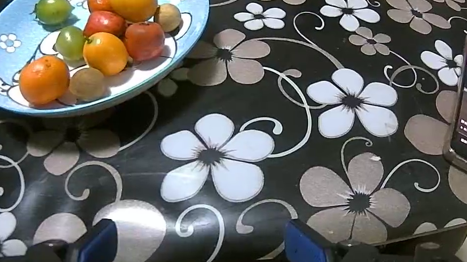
**Question:** If the green tomato at (53,10) and the red apple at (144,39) were packed into a tray keeping their left-to-right order from the photo, which end would the green tomato at (53,10) go in, left or right?
**Answer:** left

**Question:** Would rotating the camera to the left push the red apple further from the centre of view?
**Answer:** no

**Question:** To push the green tomato at (53,10) out of the shot without it ever being centred, should the camera turn right or left?
**Answer:** right

**Question:** Does the blue plate at (15,39) fall inside the left half of the frame?
**Answer:** yes

